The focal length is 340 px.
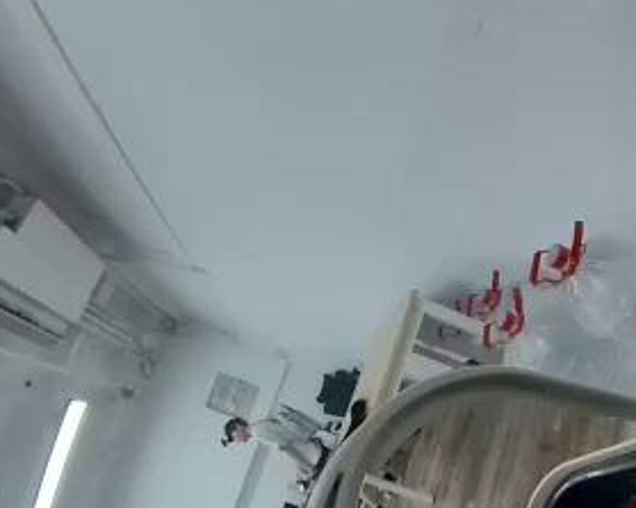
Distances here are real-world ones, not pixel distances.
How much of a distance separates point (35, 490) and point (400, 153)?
12.031 feet

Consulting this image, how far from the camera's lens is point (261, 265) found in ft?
6.08

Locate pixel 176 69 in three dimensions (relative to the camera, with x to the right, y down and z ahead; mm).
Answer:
(-396, -565, 979)

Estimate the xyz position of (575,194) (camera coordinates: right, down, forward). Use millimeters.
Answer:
(650, -190, 808)

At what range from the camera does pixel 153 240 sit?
202.4 cm

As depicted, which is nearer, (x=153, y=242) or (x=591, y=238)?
(x=591, y=238)

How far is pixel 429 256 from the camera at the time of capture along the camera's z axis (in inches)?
50.30

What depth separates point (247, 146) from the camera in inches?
46.12

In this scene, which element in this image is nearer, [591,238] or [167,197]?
[591,238]

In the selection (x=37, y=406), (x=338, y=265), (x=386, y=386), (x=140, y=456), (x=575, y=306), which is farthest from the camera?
(x=140, y=456)

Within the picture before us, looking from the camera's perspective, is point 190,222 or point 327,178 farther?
point 190,222

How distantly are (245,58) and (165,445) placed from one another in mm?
3822

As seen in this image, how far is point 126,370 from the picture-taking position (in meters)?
3.22

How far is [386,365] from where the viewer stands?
114.8 centimetres

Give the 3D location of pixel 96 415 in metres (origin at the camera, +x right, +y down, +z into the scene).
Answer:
(-2.323, 1.536, 2.853)

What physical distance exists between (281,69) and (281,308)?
1634 millimetres

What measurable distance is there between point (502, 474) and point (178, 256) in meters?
2.16

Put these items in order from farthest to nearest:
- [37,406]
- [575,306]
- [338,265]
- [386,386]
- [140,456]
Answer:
[140,456], [37,406], [338,265], [386,386], [575,306]

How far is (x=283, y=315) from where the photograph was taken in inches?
94.11

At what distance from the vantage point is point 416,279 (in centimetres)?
142.5

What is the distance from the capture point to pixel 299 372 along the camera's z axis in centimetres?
370.6

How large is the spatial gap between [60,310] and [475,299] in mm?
2411

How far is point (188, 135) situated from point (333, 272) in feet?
2.79
